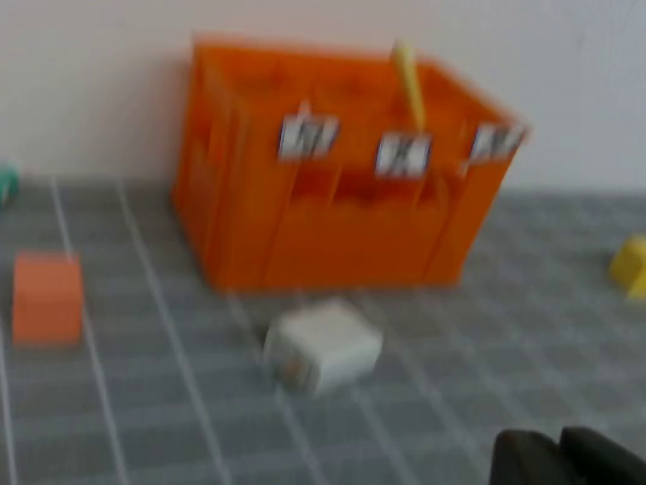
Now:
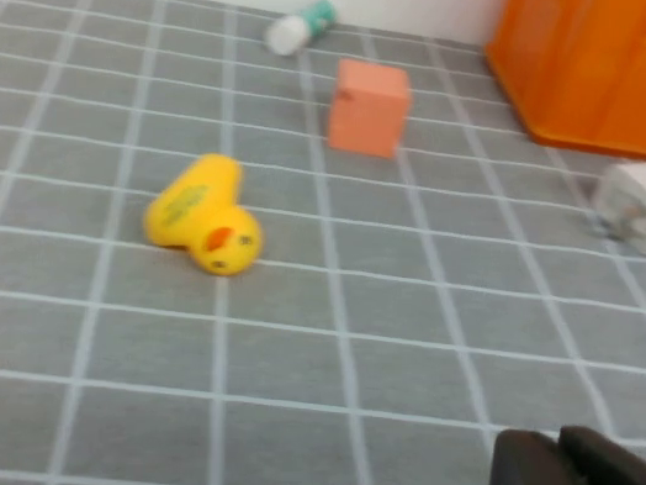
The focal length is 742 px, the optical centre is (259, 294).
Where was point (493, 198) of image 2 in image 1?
[177, 367]
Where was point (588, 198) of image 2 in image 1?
[262, 346]
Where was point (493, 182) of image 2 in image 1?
[177, 346]
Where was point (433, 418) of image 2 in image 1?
out of view
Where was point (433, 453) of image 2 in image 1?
out of view
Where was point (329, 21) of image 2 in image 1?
[13, 189]
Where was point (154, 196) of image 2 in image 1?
out of view
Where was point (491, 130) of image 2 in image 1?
[176, 284]
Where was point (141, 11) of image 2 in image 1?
out of view
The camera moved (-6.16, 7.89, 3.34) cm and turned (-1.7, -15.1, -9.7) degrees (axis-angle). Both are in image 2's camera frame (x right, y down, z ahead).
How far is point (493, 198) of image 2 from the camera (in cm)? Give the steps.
Same point in image 1: (177, 367)
Lens distortion: small
With the camera's turn undone = (177, 367) rotated by (1.7, 15.1, 9.7) degrees = (363, 347)
Disparity in y = 347 - 198 = 149 px
Pixels from centre = 347 - 294 = 53 px
Depth = (focal length × move down - pixels from centre × move ahead) / disparity = (742 × 7.89 - 53 × 3.34) / 149 = (5854.38 - 177.02) / 149 = 5677.36 / 149 = 38.1 cm
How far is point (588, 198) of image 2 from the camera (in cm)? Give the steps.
Same point in image 1: (262, 346)
Lens distortion: small
With the camera's turn undone = (262, 346) rotated by (1.7, 15.1, 9.7) degrees = (454, 342)
Disparity in y = 342 - 198 = 144 px
Pixels from centre = 342 - 294 = 48 px
Depth = (focal length × move down - pixels from centre × move ahead) / disparity = (742 × 7.89 - 48 × 3.34) / 144 = (5854.38 - 160.32) / 144 = 5694.06 / 144 = 39.5 cm
